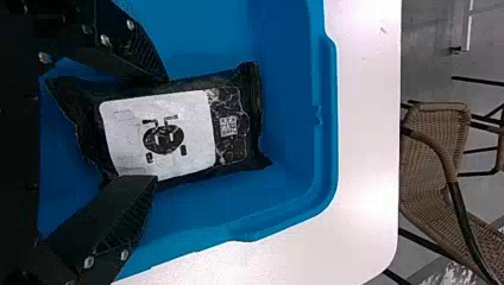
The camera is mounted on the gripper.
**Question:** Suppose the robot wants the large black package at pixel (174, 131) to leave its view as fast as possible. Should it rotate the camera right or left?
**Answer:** right

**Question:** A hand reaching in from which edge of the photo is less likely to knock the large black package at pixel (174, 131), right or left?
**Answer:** right

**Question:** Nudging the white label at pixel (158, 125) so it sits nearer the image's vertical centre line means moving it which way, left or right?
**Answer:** right

